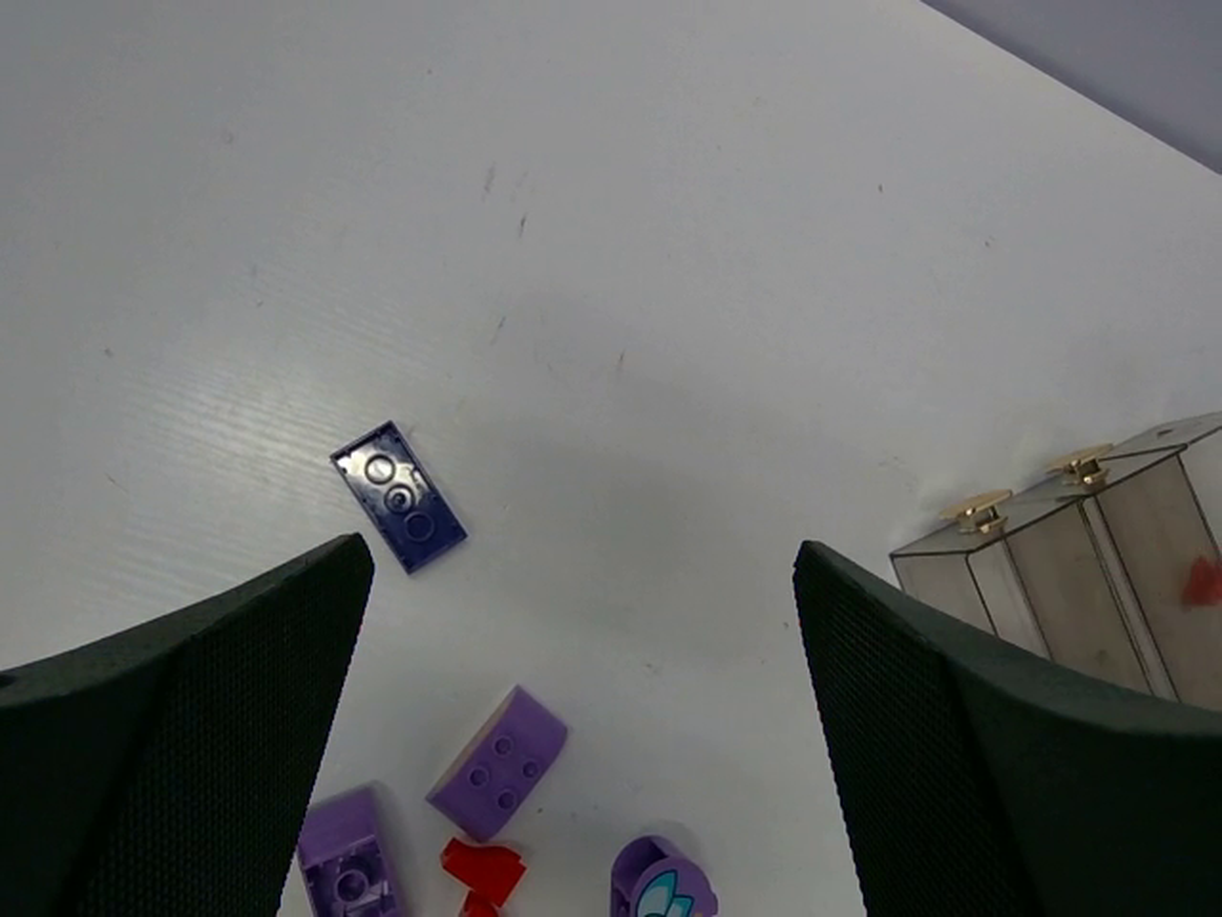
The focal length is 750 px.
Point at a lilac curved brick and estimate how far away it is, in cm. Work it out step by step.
Position in the image: (655, 879)
Endpoints: (611, 875), (705, 875)
Apparent size = 705 - 611 = 94 px
Actual size ≈ 4.3 cm
Depth = focal length · actual size / apparent size = 750 · 4.3 / 94 = 34.3 cm
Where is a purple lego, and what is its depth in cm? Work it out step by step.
Position in the image: (510, 753)
Endpoints: (456, 822), (547, 709)
Apparent size = √((547 - 456)² + (822 - 709)²) = 145 px
Actual size ≈ 6.0 cm
Depth = focal length · actual size / apparent size = 750 · 6.0 / 145 = 31.0 cm
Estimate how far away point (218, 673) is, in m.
0.09
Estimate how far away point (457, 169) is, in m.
0.37
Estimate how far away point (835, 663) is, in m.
0.12
